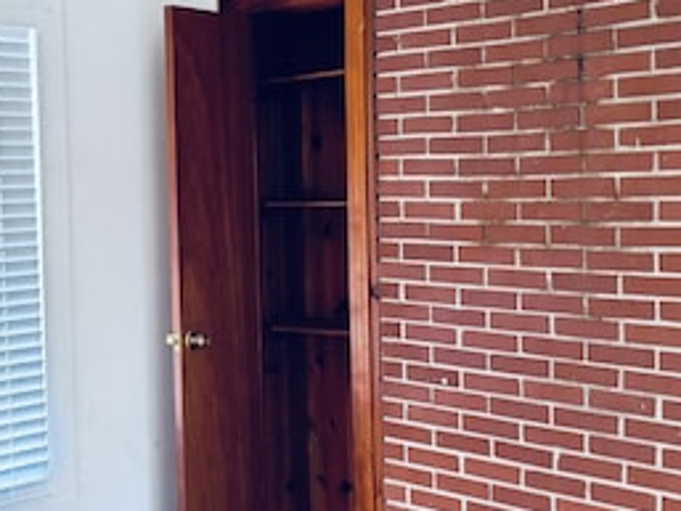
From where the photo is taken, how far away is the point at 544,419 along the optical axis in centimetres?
342

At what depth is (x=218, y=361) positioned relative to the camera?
3.92 m

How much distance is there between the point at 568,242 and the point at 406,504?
100 centimetres

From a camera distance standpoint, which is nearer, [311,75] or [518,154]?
[518,154]

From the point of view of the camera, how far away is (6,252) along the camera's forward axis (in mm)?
3430

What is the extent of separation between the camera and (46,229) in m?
3.54

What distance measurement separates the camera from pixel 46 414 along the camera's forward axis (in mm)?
3557

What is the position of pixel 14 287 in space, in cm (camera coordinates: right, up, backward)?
(-98, -10, -346)

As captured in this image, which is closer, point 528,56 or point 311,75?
point 528,56

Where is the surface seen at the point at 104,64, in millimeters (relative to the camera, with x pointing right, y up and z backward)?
(-754, 614, -3693)

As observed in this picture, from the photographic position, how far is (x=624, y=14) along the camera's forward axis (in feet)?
10.4

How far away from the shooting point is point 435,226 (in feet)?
11.8

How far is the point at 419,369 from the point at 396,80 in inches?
34.9

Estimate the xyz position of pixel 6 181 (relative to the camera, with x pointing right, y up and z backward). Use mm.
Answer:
(-999, 222, -3420)

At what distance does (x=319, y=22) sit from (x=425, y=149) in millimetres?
963

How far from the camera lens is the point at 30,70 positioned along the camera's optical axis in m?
3.47

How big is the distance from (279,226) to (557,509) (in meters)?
1.49

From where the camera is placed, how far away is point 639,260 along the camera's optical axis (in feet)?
10.5

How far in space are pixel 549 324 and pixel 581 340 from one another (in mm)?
100

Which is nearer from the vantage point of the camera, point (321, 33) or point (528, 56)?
point (528, 56)

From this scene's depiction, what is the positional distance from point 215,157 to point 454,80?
83cm
